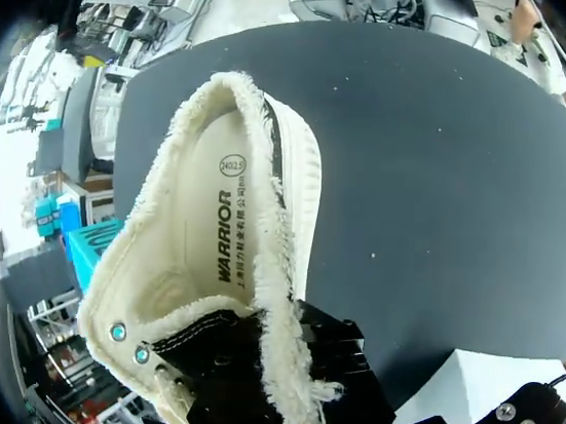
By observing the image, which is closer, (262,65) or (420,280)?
(420,280)

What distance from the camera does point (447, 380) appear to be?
15.0cm

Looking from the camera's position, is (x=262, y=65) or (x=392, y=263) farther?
(x=262, y=65)

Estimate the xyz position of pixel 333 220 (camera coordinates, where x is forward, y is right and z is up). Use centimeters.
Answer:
(23.0, 5.4, -0.9)

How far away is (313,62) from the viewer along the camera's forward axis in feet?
0.68

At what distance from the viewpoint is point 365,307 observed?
228 mm

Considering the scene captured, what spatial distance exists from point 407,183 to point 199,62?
34.9 cm

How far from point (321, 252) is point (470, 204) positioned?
180 mm

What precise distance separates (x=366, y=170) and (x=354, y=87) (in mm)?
93

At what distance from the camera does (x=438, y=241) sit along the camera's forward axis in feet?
0.60

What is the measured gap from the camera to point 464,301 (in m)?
0.17

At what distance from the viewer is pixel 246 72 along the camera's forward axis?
0.24m

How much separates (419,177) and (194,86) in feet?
1.10

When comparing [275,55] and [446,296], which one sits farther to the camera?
[275,55]

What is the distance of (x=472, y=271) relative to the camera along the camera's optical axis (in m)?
0.17

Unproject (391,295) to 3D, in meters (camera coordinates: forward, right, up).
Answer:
(0.213, 0.125, -0.094)

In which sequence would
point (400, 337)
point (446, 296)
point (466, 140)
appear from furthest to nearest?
1. point (400, 337)
2. point (446, 296)
3. point (466, 140)

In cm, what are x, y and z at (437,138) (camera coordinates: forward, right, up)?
(17.0, 15.4, 7.9)

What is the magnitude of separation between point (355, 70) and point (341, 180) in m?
0.13

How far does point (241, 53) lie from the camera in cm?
24.2

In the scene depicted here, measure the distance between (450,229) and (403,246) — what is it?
0.189 ft

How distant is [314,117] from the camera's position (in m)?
0.22

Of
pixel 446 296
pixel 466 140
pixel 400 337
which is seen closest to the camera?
pixel 466 140
